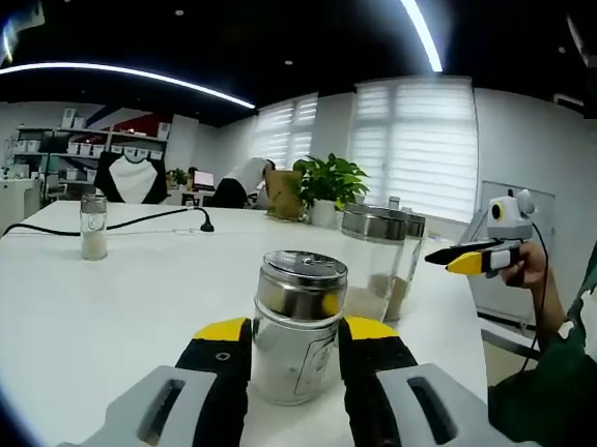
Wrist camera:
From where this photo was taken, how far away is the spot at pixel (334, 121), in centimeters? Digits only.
286.0

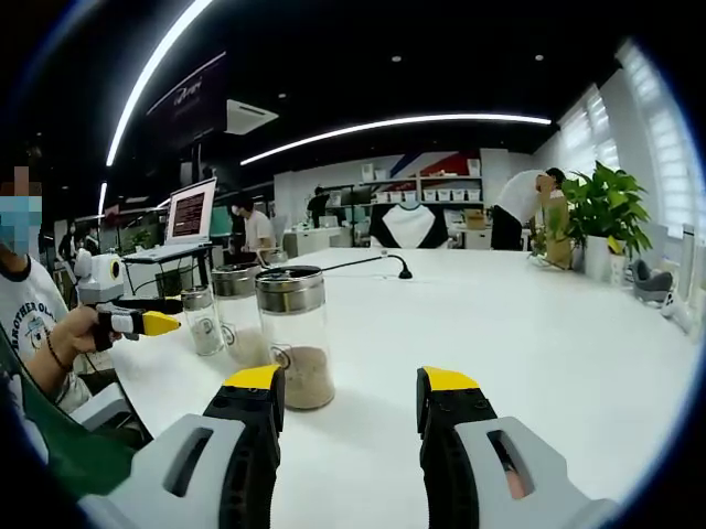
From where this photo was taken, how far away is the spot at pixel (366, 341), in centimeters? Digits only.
30.0

